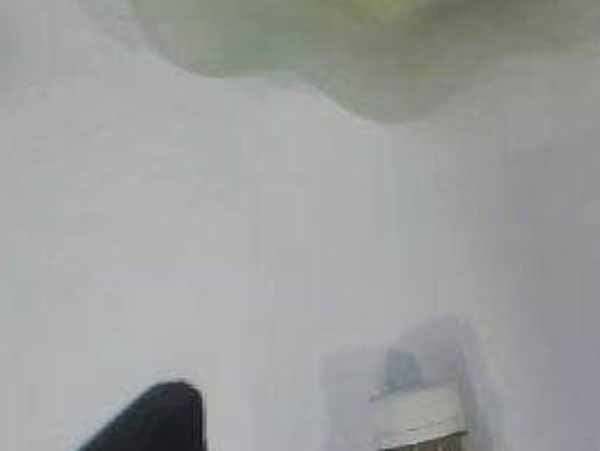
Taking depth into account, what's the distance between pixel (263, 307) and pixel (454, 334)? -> 2.8 inches
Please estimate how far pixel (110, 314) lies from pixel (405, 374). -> 4.3 inches
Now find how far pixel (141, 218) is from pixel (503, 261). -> 5.3 inches
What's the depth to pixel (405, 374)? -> 15.9 inches
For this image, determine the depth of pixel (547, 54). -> 16.1 inches
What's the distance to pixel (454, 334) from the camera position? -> 15.9 inches
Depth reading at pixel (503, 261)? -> 15.9 inches
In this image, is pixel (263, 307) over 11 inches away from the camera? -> yes
